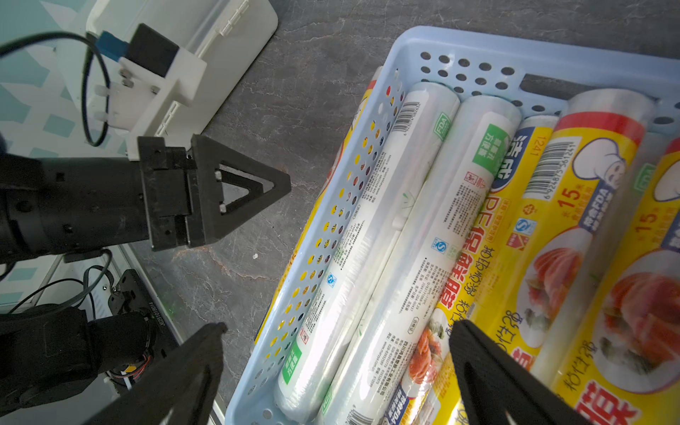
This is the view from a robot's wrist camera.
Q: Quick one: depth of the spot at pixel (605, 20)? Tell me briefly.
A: It's about 20.9 cm away.
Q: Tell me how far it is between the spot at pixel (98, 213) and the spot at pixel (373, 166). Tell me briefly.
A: roughly 19.9 cm
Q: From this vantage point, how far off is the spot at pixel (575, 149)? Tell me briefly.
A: Looks like 14.1 cm.
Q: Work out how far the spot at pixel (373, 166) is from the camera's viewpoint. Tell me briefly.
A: Its depth is about 22.4 cm.
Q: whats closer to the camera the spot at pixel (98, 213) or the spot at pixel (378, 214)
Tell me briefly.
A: The spot at pixel (98, 213) is closer.
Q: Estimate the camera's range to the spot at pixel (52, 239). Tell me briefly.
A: 13.5 cm or so.
